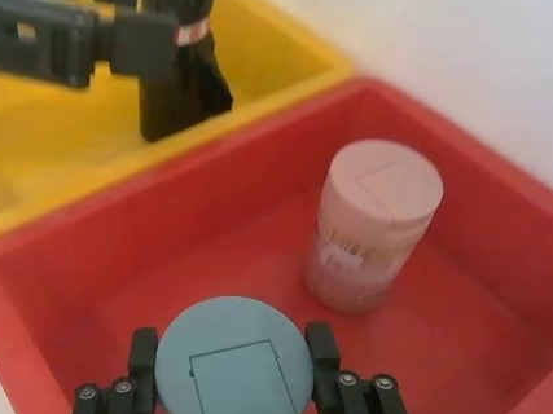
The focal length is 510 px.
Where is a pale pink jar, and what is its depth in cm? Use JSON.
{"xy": [371, 228], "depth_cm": 21.4}
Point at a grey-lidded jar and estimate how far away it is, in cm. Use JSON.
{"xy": [233, 370], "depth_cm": 16.0}
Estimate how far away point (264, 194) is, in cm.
29.5
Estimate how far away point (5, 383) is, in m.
0.173
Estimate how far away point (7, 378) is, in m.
0.174
